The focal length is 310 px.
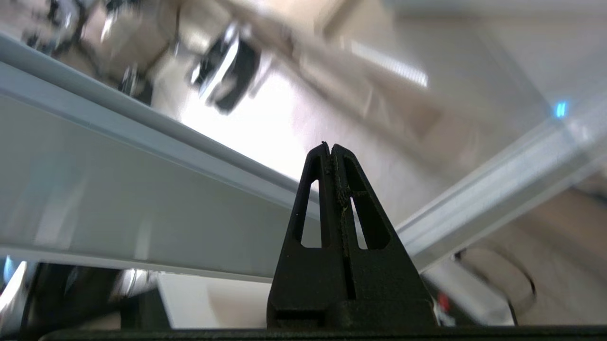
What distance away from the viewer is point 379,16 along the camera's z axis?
0.52 m

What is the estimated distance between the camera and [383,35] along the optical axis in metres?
0.50
